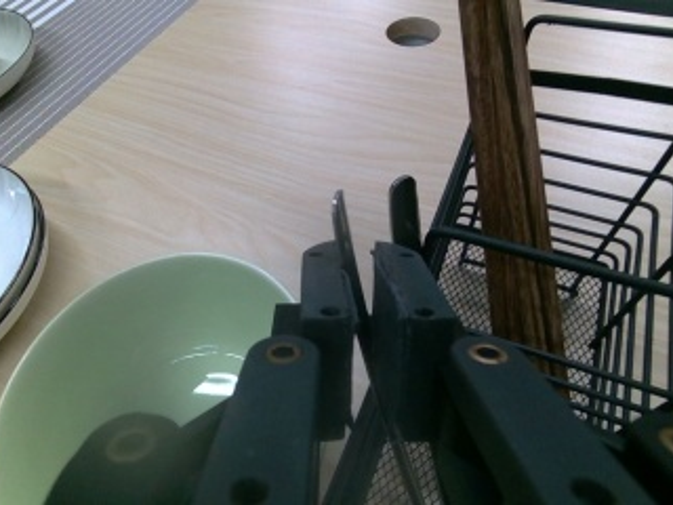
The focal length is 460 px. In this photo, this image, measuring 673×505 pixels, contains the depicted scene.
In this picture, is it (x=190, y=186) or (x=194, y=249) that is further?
(x=190, y=186)

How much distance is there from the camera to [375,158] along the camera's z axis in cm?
33.6

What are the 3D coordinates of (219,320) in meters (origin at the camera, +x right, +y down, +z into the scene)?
(-0.057, 0.033, 0.221)

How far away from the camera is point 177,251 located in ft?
0.988

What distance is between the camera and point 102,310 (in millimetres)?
194

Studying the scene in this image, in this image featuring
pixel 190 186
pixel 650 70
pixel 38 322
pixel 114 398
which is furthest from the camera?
pixel 650 70

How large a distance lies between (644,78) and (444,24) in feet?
0.563

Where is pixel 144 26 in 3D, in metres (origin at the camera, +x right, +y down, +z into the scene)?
(-0.204, -0.239, 0.471)

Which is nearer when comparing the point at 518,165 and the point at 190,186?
the point at 518,165

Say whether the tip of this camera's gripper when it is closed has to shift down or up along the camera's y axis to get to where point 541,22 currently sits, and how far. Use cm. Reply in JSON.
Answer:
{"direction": "up", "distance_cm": 8.6}

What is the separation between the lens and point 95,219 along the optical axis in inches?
12.67

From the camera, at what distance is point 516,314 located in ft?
0.564

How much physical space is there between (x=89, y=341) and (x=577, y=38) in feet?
1.436

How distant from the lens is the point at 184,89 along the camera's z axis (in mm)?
402

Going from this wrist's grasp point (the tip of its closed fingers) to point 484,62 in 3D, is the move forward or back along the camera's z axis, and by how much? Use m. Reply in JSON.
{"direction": "forward", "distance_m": 0.037}

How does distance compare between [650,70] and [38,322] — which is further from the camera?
[650,70]

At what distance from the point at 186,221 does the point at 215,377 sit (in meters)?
0.121

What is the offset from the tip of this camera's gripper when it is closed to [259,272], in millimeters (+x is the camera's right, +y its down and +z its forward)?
(-35, 2, 73)

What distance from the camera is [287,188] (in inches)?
12.81

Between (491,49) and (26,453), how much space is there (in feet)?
0.717

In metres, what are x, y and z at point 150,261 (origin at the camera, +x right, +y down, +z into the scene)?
(-0.081, 0.004, 0.194)

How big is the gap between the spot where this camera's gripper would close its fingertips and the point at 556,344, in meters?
0.100

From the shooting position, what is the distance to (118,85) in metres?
0.413

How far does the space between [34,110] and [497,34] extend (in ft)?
1.366

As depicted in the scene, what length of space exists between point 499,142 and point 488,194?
0.018 metres

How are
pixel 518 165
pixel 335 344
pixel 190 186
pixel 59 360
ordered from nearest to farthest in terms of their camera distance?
pixel 335 344, pixel 518 165, pixel 59 360, pixel 190 186

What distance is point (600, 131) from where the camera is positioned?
335 millimetres
